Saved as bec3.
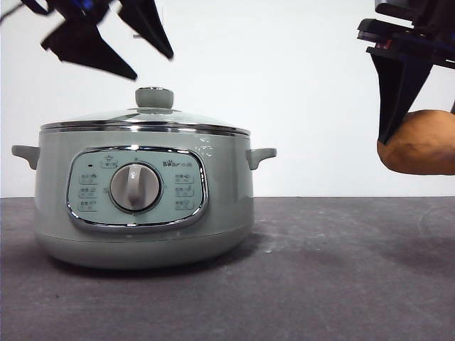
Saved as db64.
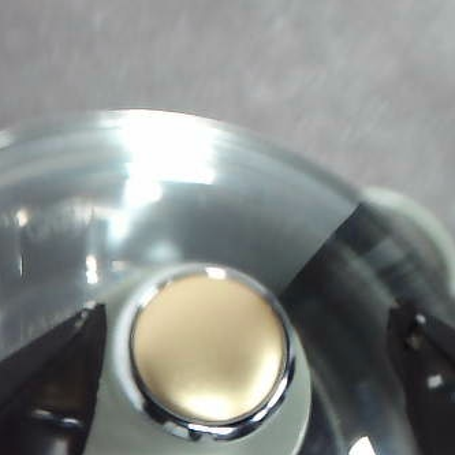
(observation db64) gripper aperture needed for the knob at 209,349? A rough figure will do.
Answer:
4 centimeters.
